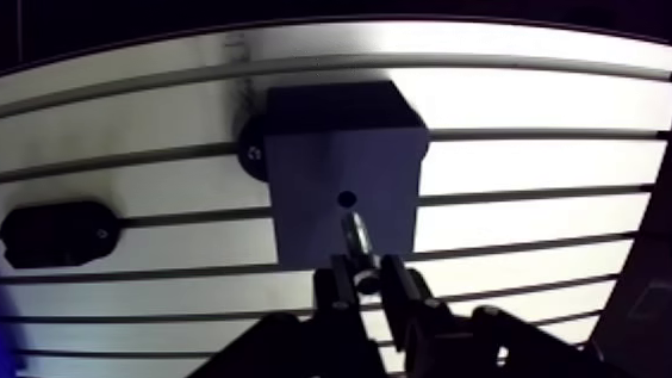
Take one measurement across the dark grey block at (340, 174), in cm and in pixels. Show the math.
Physical size ~ 7.2 cm
Edge pixels: (269, 179), (418, 170)
Apparent size = sqrt((418 - 269)**2 + (179 - 170)**2) = 149 px
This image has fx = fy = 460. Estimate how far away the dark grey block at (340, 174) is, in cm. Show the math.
Depth = focal length * physical size / apparent size = 460 * 7.2 / 149 = 22.2 cm
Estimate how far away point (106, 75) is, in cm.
25.2
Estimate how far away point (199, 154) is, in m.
0.29
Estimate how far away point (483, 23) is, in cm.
23.4
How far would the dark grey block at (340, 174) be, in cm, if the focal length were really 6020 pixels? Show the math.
Depth = focal length * physical size / apparent size = 6020 * 7.2 / 149 = 290.9 cm
